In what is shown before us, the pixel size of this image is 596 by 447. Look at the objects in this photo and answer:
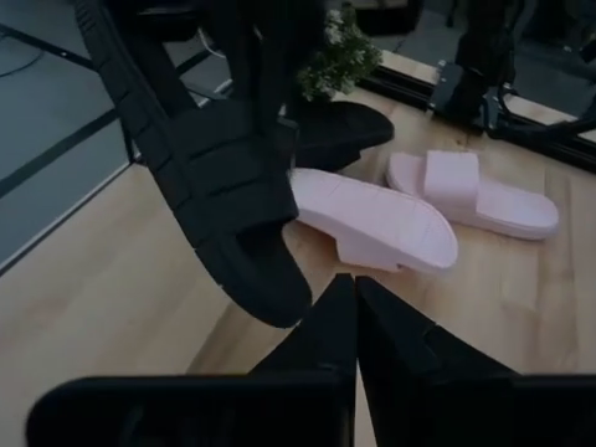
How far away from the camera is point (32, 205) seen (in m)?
1.570

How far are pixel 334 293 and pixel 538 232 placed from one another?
0.558m

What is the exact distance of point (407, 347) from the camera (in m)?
0.065

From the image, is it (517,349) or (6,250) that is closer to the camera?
(517,349)

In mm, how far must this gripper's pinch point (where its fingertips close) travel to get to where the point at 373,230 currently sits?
344

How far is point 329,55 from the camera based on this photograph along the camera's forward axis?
1.717ft

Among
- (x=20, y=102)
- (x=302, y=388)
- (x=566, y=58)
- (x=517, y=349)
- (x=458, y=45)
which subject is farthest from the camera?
(x=566, y=58)

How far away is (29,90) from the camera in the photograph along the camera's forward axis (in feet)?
6.711

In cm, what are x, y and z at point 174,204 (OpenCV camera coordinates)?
(-7.1, -1.1, 23.6)

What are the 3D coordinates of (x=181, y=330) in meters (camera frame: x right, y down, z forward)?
(-0.112, 0.104, 0.394)

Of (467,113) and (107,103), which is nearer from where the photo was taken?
(467,113)

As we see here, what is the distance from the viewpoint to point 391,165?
58.8 cm

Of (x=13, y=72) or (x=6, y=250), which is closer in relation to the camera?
(x=6, y=250)

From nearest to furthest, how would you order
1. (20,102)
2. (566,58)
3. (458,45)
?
(458,45) < (20,102) < (566,58)

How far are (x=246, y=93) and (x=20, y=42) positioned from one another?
8.998ft

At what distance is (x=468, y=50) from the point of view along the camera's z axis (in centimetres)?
65.0

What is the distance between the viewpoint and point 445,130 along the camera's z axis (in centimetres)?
71.5

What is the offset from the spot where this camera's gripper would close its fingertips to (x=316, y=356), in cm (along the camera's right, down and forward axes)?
(-1.3, 0.1, -4.6)

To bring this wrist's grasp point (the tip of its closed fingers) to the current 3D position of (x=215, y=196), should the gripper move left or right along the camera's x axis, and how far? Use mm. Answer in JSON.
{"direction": "left", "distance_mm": 62}

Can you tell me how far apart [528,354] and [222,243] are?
39.6 cm

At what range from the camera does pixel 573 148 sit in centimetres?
70.2

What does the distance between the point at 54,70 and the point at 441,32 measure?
109.54 inches

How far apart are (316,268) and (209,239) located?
0.890 ft

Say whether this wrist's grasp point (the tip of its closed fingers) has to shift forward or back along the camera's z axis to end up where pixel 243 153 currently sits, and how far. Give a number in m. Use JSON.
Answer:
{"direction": "forward", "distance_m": 0.122}

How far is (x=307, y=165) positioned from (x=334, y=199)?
0.087m

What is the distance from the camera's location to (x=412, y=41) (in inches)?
119.74

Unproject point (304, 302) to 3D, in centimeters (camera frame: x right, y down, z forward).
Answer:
(0.4, 4.7, 24.0)
